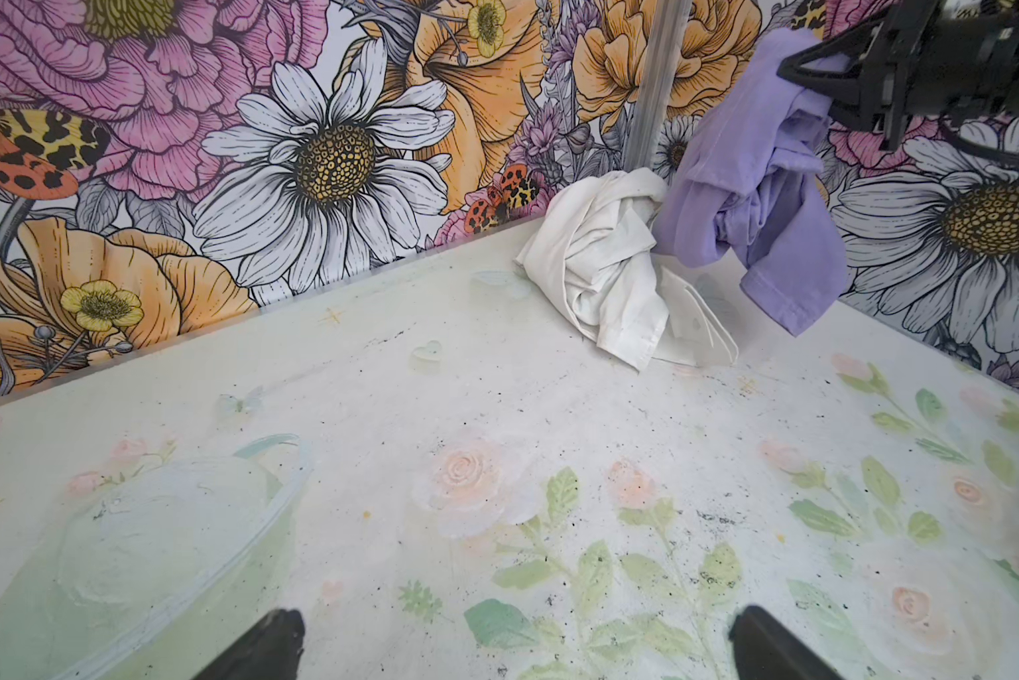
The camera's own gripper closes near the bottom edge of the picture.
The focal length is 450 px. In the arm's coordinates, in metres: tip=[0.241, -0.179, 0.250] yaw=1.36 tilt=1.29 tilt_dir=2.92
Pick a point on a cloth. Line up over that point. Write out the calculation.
Cloth: at (642, 314)
Where the gripper would land: below the image
Offset right in the image: about 0.151 m
Offset up in the image: about 0.378 m
Image right, in the arm's axes = (cos(yaw), sin(yaw)) = (cos(1.36), sin(1.36)) = (0.209, 0.978)
Image up, in the arm's axes = (-sin(yaw), cos(yaw)) = (-0.978, 0.209)
Move = offset right * image right + offset up * image up = 0.151 * (0.209, 0.978) + 0.378 * (-0.978, 0.209) = (-0.338, 0.227) m
New position = tip + move = (0.241, -0.179) + (-0.338, 0.227) = (-0.097, 0.048) m
Distance to move = sqrt((-0.338)^2 + 0.227^2) = 0.407 m
Lined up before moving (within 0.02 m)? 0.407 >= 0.02, so no
